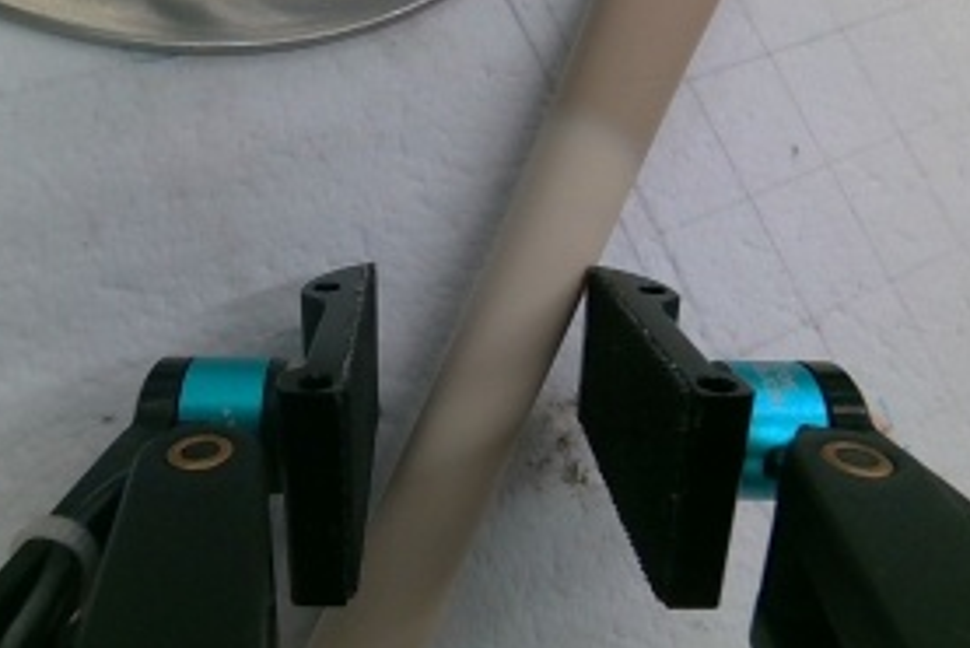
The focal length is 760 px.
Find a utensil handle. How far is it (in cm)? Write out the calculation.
Location: (527, 313)
Edge pixels: (480, 276), (569, 316)
Apparent size = sqrt((569 - 480)^2 + (316 - 276)^2) = 98 px
Real size: about 1.2 cm
Depth = focal length * real size / apparent size = 760 * 1.2 / 98 = 9.3 cm
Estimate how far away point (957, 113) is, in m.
0.147
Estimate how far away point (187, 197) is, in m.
0.108
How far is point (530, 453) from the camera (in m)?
0.106
